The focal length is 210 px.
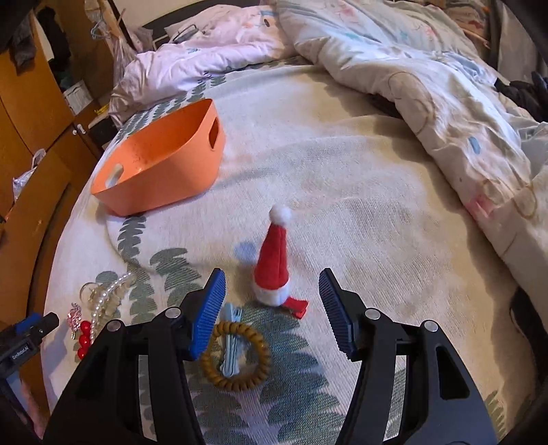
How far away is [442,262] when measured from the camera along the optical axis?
5.37 inches

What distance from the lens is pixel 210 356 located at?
13.3cm

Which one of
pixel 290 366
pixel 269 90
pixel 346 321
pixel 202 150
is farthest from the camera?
pixel 269 90

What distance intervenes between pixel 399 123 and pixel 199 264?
307 mm

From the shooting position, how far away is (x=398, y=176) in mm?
193

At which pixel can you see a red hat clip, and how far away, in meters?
[272, 267], 0.136 meters

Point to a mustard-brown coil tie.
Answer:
(236, 358)

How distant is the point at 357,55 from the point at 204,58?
1.449 ft

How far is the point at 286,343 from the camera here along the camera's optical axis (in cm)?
13.0

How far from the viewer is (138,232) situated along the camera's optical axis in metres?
0.226

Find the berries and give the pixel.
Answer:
(83, 338)

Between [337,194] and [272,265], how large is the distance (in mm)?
101

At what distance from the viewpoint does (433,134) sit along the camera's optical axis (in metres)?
0.176

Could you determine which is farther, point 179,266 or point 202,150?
point 202,150

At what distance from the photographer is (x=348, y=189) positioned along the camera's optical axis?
195 millimetres

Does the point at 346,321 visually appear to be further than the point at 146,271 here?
No

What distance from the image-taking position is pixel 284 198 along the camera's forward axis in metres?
0.214

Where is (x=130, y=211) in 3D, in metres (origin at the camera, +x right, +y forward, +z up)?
(-0.192, 0.244, 0.012)

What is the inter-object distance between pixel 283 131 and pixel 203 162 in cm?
13.0

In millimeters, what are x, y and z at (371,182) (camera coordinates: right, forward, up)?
(101, 194, 37)
